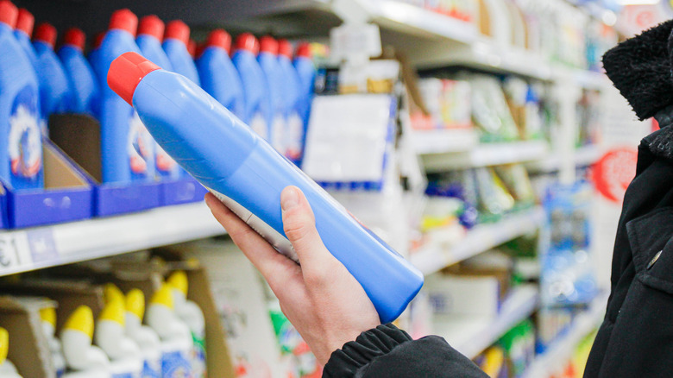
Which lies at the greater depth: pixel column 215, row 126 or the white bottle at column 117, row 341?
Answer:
The white bottle at column 117, row 341
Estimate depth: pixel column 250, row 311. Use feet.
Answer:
About 7.5 ft
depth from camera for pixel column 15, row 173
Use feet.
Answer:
About 5.3 ft
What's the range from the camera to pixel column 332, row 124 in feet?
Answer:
About 7.7 ft
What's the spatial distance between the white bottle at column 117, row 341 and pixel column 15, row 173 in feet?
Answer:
About 1.2 ft
